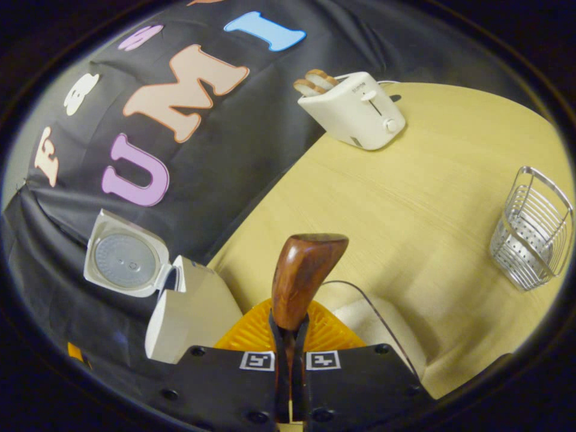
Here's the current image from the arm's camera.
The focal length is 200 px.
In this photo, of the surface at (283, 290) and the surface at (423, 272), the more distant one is the surface at (423, 272).
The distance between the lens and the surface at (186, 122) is 490 mm.
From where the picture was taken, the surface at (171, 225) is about 671 mm away.
